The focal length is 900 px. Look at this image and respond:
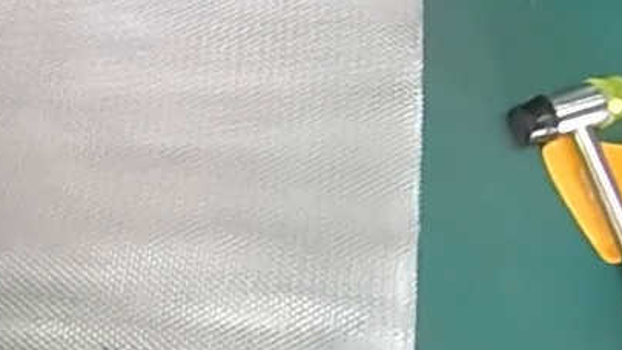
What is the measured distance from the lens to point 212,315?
47.1cm

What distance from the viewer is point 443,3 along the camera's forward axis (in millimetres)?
544

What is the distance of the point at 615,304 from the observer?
49.1 cm

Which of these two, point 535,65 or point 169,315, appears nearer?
point 169,315

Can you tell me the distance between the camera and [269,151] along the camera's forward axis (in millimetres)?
496

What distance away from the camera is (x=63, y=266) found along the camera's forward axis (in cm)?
46.9

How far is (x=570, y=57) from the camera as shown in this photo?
0.525 metres

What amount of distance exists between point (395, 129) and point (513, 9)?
104 mm

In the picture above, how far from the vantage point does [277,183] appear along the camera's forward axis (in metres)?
0.492

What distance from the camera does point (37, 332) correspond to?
0.457 metres

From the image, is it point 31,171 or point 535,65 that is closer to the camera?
point 31,171

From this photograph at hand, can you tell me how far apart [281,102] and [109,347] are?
0.538ft

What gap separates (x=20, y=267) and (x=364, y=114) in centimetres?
20.5

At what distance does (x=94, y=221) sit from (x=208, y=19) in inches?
5.20

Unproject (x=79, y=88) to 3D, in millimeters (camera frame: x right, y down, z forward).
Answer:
(-129, -48, 488)

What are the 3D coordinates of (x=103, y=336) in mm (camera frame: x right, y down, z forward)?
(-109, 85, 462)

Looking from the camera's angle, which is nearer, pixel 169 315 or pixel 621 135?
pixel 169 315

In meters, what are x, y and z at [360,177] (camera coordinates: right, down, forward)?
(0.026, 0.001, 0.495)

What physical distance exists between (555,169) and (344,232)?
12.1 cm

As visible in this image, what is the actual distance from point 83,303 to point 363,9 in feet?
0.743

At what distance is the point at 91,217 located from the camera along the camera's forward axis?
0.477 metres
